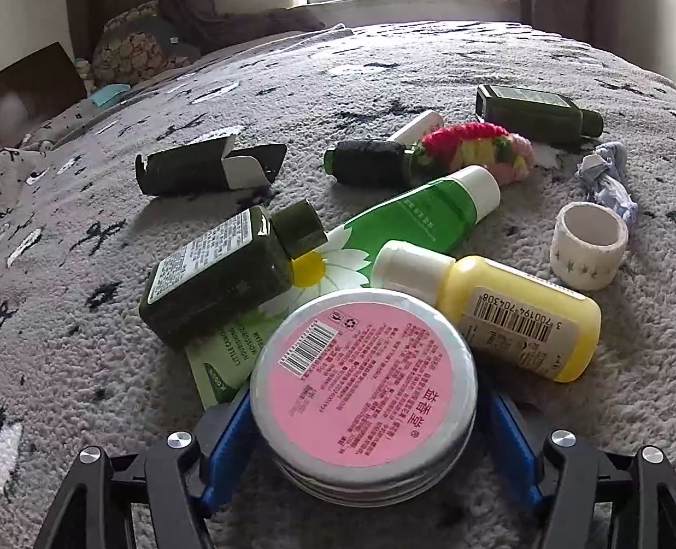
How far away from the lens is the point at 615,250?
0.097 metres

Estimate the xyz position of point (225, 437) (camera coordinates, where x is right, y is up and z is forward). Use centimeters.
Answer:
(-3.1, -4.3, 7.8)

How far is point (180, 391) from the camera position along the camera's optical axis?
0.121 meters

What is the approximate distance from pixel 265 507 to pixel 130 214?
0.863 feet

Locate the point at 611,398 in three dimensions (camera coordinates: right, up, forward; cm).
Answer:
(9.2, -4.2, 8.1)

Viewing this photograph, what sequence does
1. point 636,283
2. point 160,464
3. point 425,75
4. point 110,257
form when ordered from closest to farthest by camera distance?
point 160,464
point 636,283
point 110,257
point 425,75

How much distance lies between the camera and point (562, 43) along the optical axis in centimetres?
46.0

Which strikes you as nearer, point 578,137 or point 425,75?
point 578,137

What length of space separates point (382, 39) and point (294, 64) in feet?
0.635

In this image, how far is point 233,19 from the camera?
45.05 inches

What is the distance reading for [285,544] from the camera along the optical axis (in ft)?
0.248

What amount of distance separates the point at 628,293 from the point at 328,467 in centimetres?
13.9

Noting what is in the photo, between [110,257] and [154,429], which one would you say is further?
[110,257]

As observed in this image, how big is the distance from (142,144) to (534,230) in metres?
0.493

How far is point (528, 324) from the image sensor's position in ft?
0.296

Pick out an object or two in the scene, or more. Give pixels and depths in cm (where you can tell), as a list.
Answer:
- yellow bottle [525, 317]: 9.0 cm
- green tube [416, 218]: 14.7 cm
- grey fleece blanket [646, 415]: 7.1 cm
- open dark box [209, 166]: 21.8 cm
- dark green bottle [225, 273]: 11.7 cm
- white tape ring [588, 246]

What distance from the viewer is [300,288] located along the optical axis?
13.7 centimetres

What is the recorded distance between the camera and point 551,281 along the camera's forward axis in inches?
4.87
